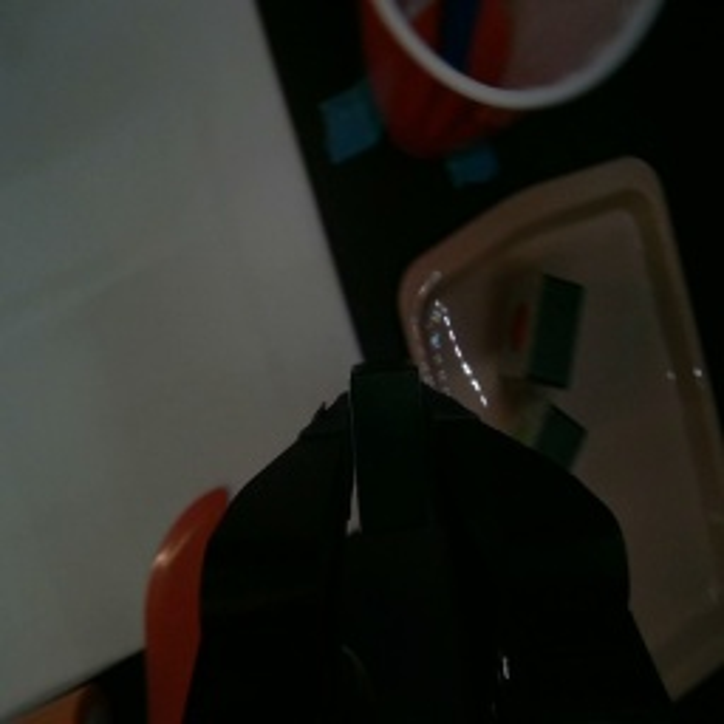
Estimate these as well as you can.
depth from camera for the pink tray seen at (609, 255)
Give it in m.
Roughly 0.236 m

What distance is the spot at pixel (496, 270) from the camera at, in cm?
Roughly 23.0 cm

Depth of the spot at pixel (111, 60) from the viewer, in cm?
Roughly 20.9 cm

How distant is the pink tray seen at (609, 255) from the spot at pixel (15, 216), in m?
Roughly 0.298 m

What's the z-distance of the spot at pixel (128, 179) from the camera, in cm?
Roughly 21.2 cm

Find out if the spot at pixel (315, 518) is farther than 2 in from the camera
Yes

